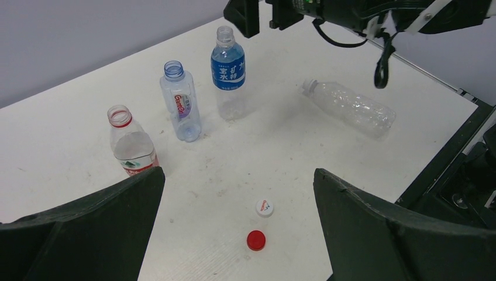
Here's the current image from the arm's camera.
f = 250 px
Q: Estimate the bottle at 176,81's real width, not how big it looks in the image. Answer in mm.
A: About 53 mm
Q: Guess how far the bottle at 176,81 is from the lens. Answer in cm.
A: About 40.8 cm
